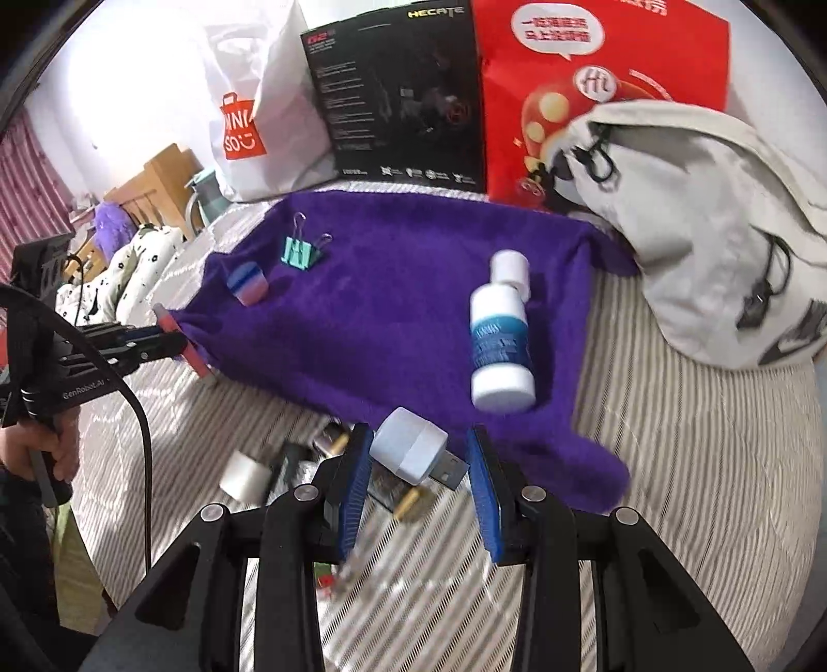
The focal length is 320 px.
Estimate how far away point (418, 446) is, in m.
0.106
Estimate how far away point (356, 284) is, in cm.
26.7
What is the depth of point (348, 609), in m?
0.136
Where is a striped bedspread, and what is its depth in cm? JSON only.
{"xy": [417, 577], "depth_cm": 14.5}
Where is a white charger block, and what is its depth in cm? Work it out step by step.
Location: (409, 444)
Endpoints: (379, 426), (436, 464)
Span in the image = √((436 - 379)² + (464 - 426)²) = 69 px
True span ≈ 2.4 cm
Distance = focal length · true span / span in the image = 320 · 2.4 / 69 = 11.1 cm
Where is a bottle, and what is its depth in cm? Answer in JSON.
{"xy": [501, 379], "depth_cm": 16.4}
